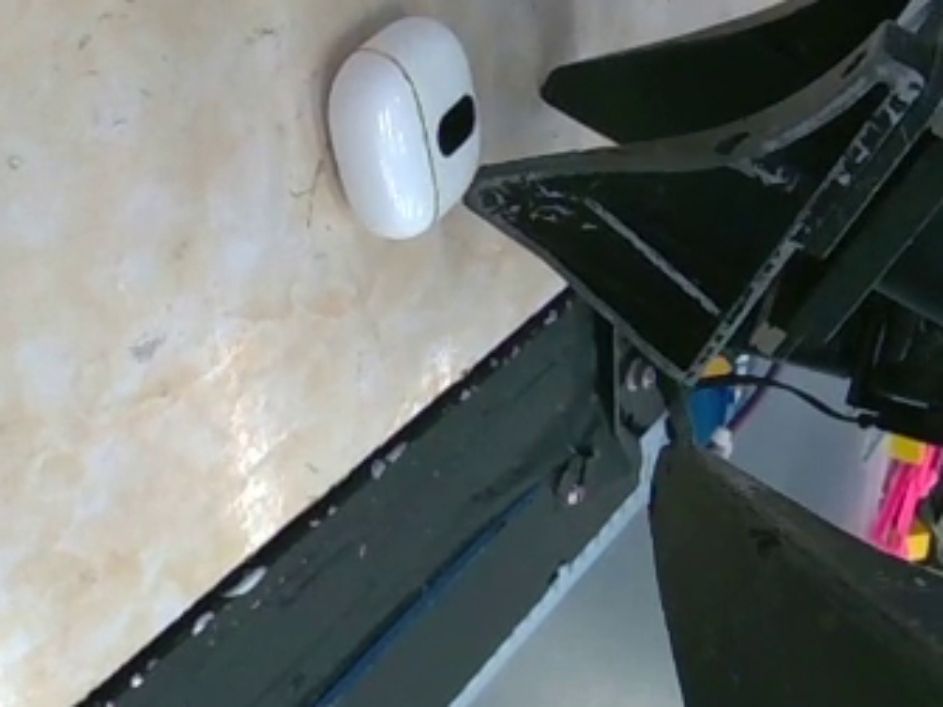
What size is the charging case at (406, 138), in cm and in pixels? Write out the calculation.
Real span ~ 5.2 cm
Edge pixels: (382, 31), (427, 226)
Apparent span = sqrt((427 - 382)**2 + (226 - 31)**2) = 200 px
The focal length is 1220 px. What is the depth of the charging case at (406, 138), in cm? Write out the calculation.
Distance from the camera = focal length * real span / apparent span = 1220 * 5.2 / 200 = 31.7 cm
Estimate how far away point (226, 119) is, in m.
0.285
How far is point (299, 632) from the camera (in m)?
0.359
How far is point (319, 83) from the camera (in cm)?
30.8
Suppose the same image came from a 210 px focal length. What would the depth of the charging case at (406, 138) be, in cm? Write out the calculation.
Distance from the camera = focal length * real span / apparent span = 210 * 5.2 / 200 = 5.5 cm
